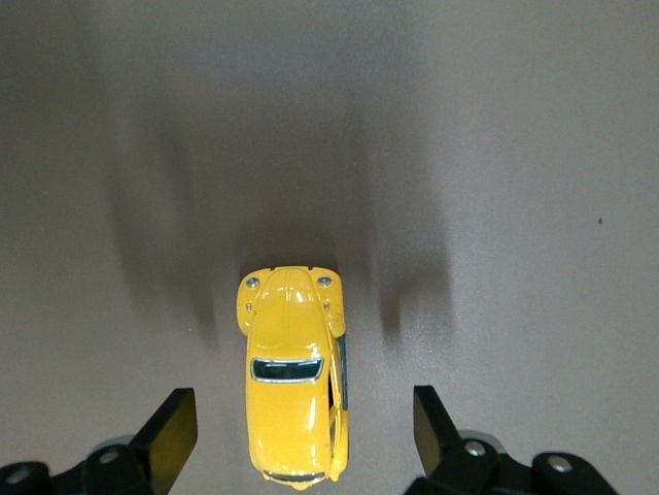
* **the car at (295,375) offset left or right (centimetres; count right as positive):** -0.4
